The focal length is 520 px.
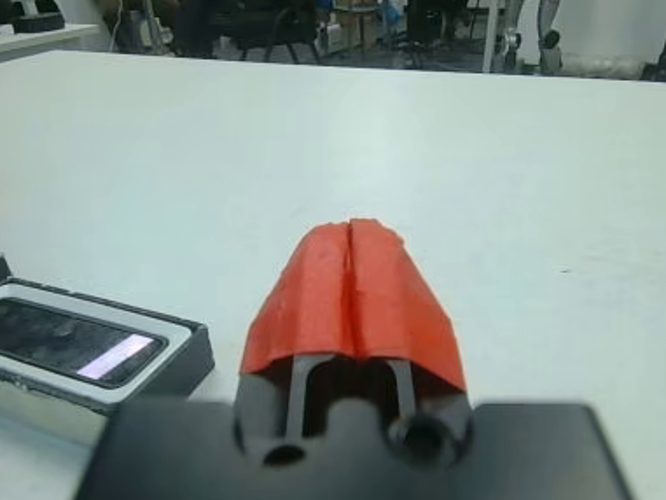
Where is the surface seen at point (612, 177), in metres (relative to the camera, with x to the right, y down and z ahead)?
(0.187, -0.048, 0.348)

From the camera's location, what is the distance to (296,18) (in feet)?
8.423

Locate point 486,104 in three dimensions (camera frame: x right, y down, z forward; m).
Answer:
(0.151, -0.143, 0.517)

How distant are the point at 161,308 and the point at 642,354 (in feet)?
0.681

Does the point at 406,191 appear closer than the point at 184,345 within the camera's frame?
No

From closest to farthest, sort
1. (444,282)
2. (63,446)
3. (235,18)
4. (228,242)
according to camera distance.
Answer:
(63,446), (444,282), (228,242), (235,18)

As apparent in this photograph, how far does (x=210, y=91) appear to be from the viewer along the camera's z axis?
599 millimetres

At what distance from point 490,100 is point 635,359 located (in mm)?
377

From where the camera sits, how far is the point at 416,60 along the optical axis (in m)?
3.018

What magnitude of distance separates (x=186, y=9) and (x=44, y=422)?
2753 mm

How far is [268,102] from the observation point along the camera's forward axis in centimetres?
55.7

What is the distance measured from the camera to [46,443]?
178 millimetres

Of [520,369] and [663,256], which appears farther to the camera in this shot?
[663,256]

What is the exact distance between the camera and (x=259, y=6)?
8.368 feet

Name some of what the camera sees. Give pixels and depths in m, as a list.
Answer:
- box (32,397): 0.176 m

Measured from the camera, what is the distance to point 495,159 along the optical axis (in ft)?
1.261

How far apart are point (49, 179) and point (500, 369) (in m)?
0.345

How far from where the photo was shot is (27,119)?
0.528m
